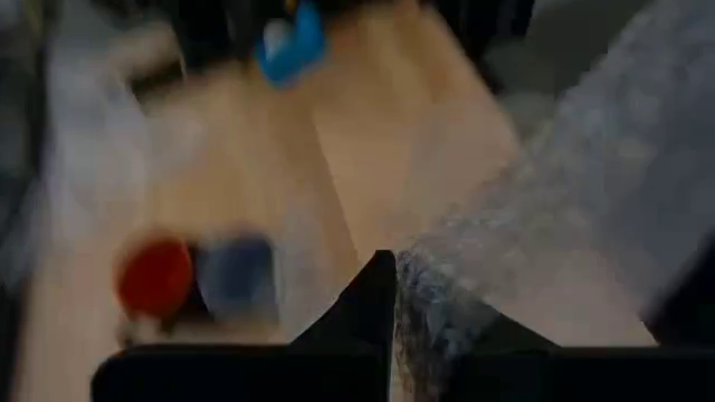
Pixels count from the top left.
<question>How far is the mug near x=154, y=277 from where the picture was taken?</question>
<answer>15.3 in</answer>
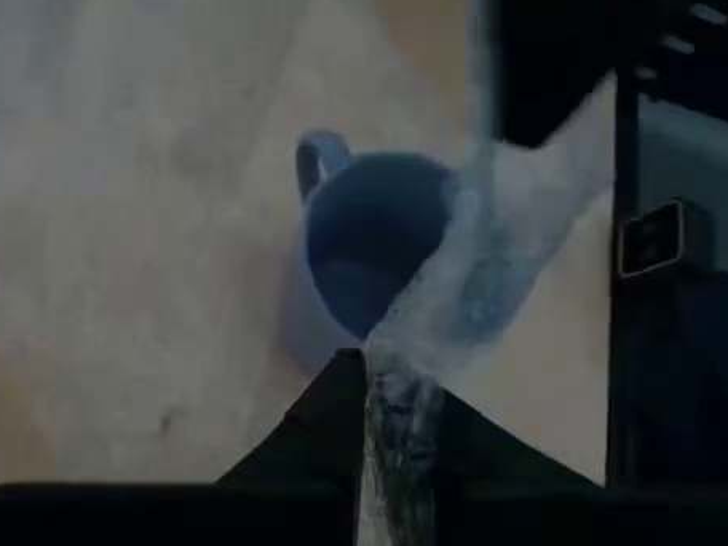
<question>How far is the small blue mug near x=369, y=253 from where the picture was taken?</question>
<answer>10.9 in</answer>
